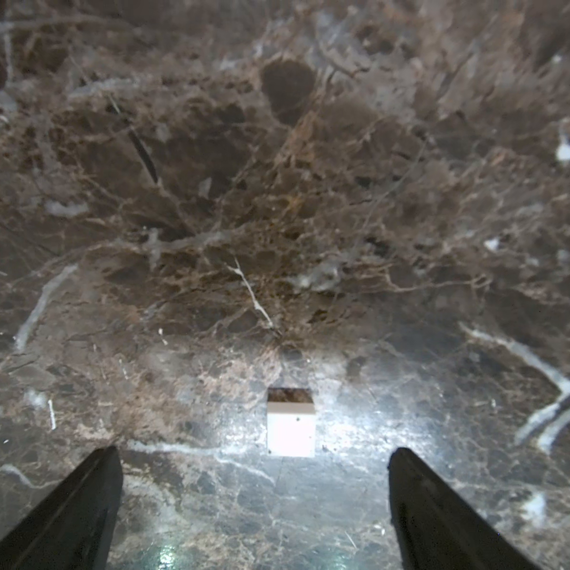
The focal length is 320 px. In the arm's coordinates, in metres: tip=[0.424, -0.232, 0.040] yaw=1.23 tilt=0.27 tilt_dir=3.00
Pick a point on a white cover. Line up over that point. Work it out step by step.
White cover: pixel (290, 427)
Where the gripper would land: (255, 411)
Offset right in the image ≈ 0.013 m
Offset up in the image ≈ -0.001 m
Image right, in the arm's axes = (cos(yaw), sin(yaw)) = (cos(1.23), sin(1.23)) = (0.334, 0.942)
Image up, in the arm's axes = (-sin(yaw), cos(yaw)) = (-0.942, 0.334)
Move = offset right · image right + offset up · image up = 0.013 · (0.334, 0.942) + (-0.001) · (-0.942, 0.334) = (0.005, 0.012) m
New position = tip + move = (0.424, -0.232) + (0.005, 0.012) = (0.429, -0.220) m
Distance to move = √(0.005² + 0.012²) = 0.013 m
Lined up before moving (within 0.02 m)? 0.013 < 0.02, so yes
